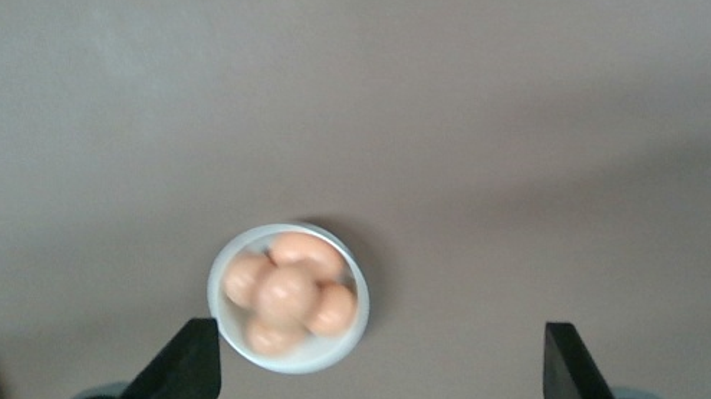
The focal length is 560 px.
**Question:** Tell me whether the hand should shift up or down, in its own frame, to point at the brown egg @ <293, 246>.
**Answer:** down

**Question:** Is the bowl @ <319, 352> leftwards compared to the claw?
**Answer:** Yes

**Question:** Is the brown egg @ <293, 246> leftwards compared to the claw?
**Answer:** Yes

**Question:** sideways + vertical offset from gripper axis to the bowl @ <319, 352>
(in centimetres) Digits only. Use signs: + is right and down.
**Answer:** (-6.9, 14.7)

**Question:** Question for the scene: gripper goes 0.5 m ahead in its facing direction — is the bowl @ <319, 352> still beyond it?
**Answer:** No

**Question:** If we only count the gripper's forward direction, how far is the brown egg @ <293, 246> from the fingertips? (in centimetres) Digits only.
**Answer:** 25.8

